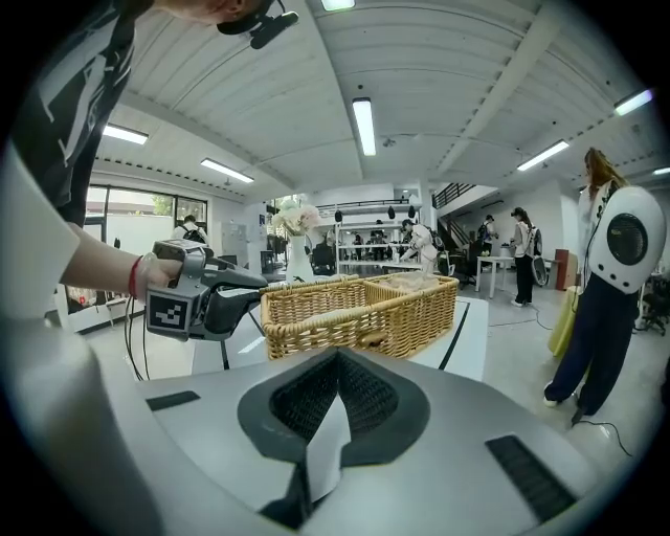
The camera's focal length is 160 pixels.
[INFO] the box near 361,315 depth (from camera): 0.15 metres
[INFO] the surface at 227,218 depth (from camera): 3.93 metres
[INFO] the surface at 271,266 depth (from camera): 4.97 metres
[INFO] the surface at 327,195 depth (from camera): 5.12 metres
